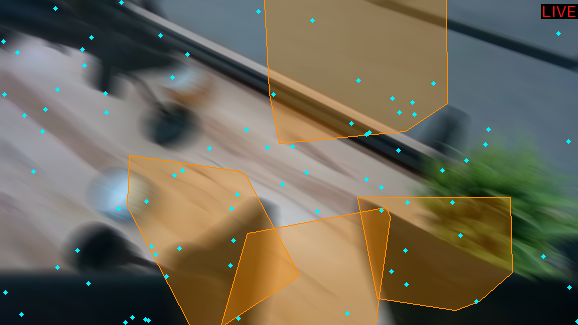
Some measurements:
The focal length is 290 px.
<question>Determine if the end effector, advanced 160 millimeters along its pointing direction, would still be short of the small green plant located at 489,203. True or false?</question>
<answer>false</answer>
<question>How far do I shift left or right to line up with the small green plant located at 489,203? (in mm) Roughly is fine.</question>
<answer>right 136</answer>
